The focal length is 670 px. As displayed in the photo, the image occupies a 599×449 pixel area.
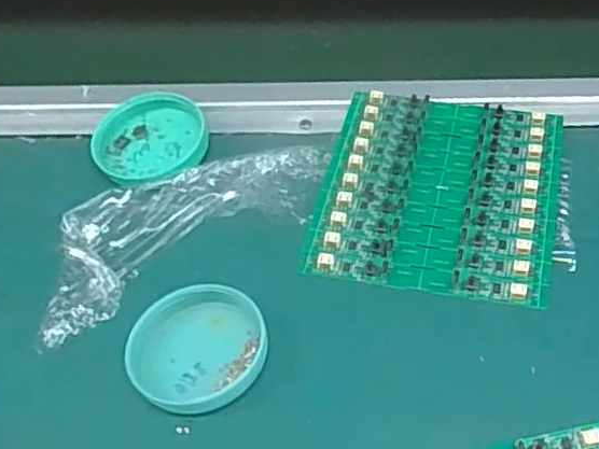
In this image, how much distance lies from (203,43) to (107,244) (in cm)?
22.6

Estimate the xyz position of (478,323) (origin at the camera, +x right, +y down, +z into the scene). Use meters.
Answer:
(0.091, 0.051, 0.331)

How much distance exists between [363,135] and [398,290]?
109mm

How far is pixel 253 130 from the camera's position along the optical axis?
17.56 inches

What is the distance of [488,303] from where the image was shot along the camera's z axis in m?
0.337

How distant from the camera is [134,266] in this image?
0.391 m

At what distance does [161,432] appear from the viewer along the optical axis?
32.6cm

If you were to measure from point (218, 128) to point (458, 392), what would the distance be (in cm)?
22.8

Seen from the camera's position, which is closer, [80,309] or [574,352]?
[574,352]

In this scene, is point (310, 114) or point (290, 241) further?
point (310, 114)

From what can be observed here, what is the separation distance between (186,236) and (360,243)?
0.099 m

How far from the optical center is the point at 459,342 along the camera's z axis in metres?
0.327

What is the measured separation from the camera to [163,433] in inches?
12.81

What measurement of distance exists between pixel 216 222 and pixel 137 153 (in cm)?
7.7

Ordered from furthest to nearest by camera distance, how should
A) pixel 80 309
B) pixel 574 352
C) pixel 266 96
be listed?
pixel 266 96 → pixel 80 309 → pixel 574 352

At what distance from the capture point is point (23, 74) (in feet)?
1.729

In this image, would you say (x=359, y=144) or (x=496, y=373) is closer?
(x=496, y=373)

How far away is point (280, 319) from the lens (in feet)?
1.162

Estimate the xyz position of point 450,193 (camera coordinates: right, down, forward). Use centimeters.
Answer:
(8.8, -1.8, 38.3)

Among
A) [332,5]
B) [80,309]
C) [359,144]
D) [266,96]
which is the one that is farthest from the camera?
[332,5]

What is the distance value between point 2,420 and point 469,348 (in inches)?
8.80

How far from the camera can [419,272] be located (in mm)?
356

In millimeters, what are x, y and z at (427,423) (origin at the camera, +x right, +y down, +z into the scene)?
(60, 93, 307)
